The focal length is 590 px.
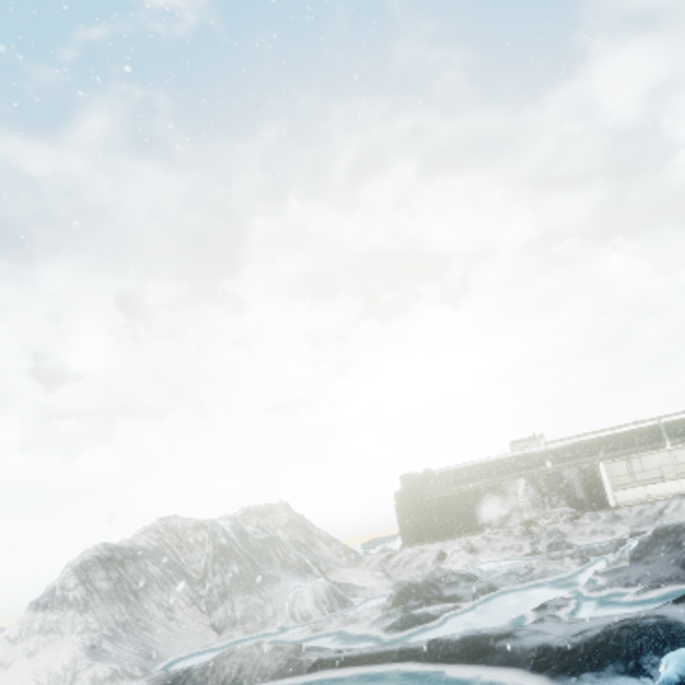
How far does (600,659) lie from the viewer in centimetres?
1191

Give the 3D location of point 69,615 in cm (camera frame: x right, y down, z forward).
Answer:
(-1111, 1143, 2500)

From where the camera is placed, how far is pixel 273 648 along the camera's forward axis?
1901 cm

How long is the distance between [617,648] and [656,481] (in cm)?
2520

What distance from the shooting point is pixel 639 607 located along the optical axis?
1685cm

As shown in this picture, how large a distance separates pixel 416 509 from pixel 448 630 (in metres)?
20.6

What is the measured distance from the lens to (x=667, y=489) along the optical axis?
33.2 metres

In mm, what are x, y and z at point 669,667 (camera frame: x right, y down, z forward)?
(5574, 5583, 9489)

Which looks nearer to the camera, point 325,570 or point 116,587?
point 116,587

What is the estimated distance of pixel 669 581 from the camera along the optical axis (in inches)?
703

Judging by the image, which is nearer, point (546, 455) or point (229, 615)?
point (229, 615)

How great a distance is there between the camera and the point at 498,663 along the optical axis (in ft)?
45.8

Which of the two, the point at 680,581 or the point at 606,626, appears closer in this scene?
the point at 606,626

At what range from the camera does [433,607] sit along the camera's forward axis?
2261 cm

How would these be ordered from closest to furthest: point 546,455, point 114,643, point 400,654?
point 400,654
point 114,643
point 546,455

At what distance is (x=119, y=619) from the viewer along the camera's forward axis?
25821 millimetres

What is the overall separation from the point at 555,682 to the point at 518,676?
1213 millimetres

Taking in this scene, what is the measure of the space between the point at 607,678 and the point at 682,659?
85.0 inches

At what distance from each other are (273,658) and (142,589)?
1249 centimetres

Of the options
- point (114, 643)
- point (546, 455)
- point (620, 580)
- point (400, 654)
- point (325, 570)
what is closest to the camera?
point (400, 654)

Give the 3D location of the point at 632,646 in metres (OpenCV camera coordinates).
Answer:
(6.11, 6.47, 11.80)

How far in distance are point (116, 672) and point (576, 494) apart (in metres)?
26.4

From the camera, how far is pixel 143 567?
29867mm
